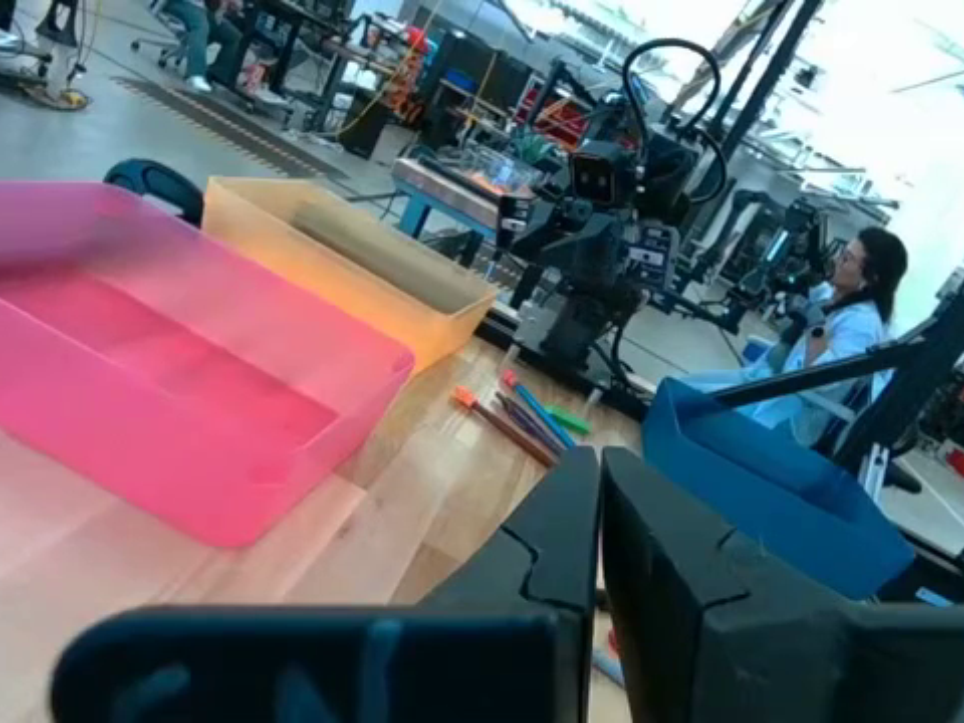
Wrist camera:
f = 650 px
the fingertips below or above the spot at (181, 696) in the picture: above
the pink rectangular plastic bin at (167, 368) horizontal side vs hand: left
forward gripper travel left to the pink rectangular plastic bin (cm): 28.4
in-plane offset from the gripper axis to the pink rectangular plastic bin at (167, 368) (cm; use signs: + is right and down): (-25.0, 8.4)
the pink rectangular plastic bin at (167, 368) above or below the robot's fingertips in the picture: above
